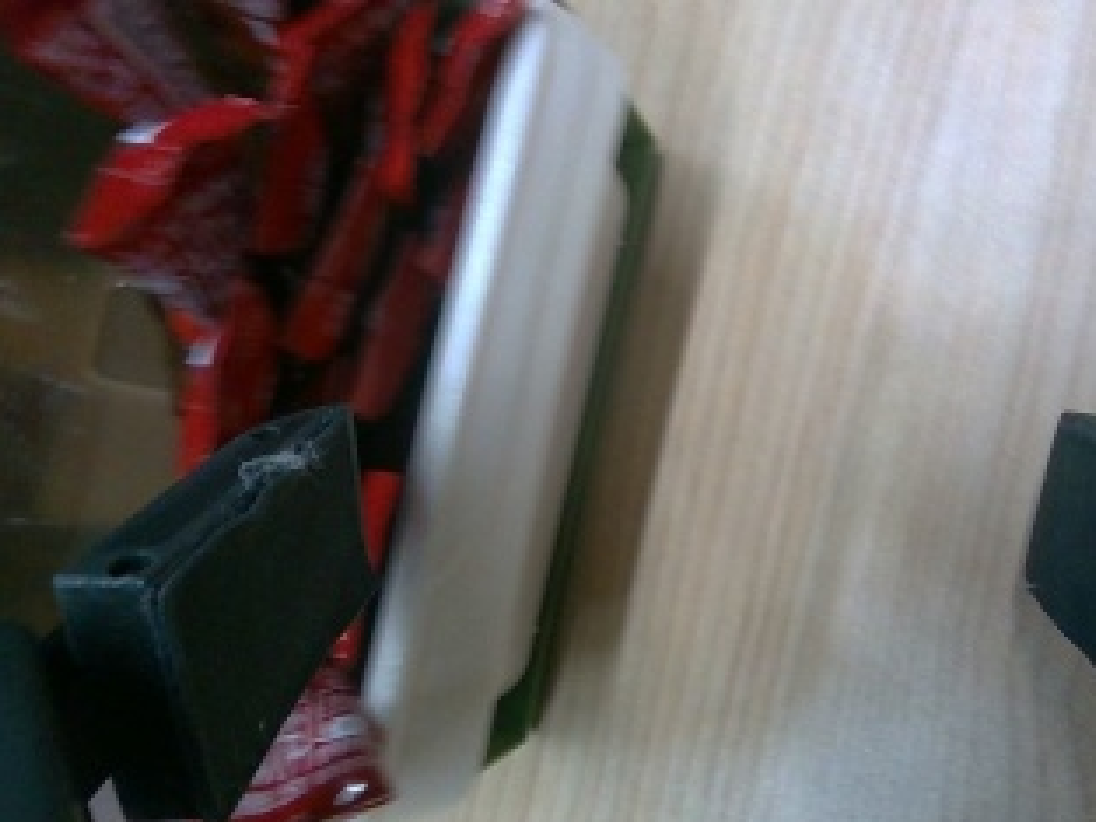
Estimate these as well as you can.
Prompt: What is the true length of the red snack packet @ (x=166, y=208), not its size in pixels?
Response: ~2.5 centimetres

